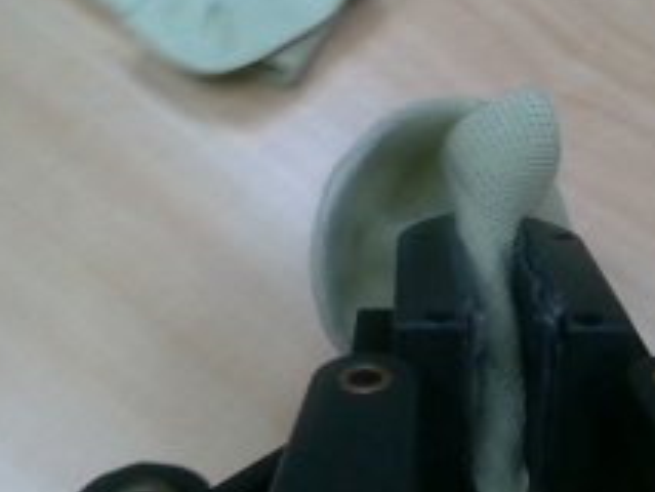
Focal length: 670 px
**Question:** Quick one: depth of the pale green sock located at (490, 167) in inches?
**Answer:** about 4.1 inches

**Question:** Quick one: depth of the surface at (324, 342) in inches?
**Answer:** about 6.3 inches

**Question:** Quick one: depth of the surface at (302, 385) in inches?
**Answer:** about 6.2 inches

**Question:** Quick one: depth of the surface at (296, 103) in inches?
**Answer:** about 7.5 inches

**Question:** Quick one: depth of the surface at (59, 330) in inches?
**Answer:** about 6.5 inches

